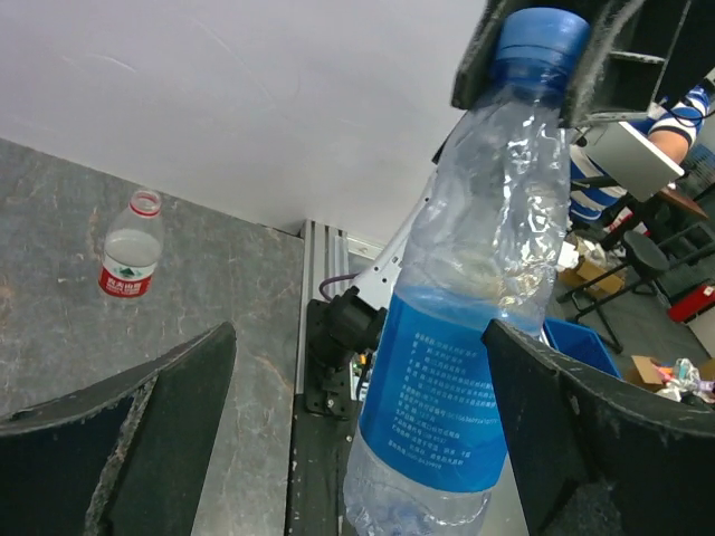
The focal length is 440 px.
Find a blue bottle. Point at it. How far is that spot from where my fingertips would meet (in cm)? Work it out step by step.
Where the fingertips would meet: pixel (359, 324), depth ≈ 14.9 cm
Blue bottle: pixel (428, 452), depth ≈ 16.2 cm
Forward = object depth - fingertip depth = 16.2 - 14.9 = 1.3 cm
Right of the fingertips ≈ 2.6 cm
Down from the fingertips ≈ 5.0 cm
Distance = √(forward² + right² + down²) = √(1.3² + 2.6² + 5.0²) = 5.8 cm
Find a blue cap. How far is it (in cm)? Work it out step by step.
Location: (542, 34)
Edge pixels: (502, 31), (585, 43)
Apparent size = √((585 - 502)² + (43 - 31)²) = 84 px
Actual size ≈ 2.9 cm
Distance from the camera = focal length · actual size / apparent size = 440 · 2.9 / 84 = 15.2 cm
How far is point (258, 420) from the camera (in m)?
0.56
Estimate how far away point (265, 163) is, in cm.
78.0
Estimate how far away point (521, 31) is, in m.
0.15
